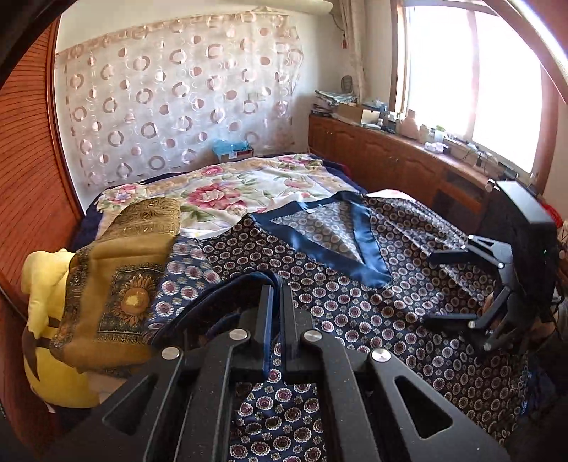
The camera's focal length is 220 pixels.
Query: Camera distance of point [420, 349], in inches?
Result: Close to 7.2 in.
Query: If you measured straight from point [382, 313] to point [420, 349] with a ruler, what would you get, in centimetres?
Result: Looks like 6.8 cm.
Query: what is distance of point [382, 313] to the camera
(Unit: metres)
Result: It's 0.231 m away.
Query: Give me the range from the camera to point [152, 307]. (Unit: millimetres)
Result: It's 168 mm away.
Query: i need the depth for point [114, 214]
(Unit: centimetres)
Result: Somewhere near 82.3 cm.
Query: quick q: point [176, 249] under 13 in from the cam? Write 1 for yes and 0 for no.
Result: 1
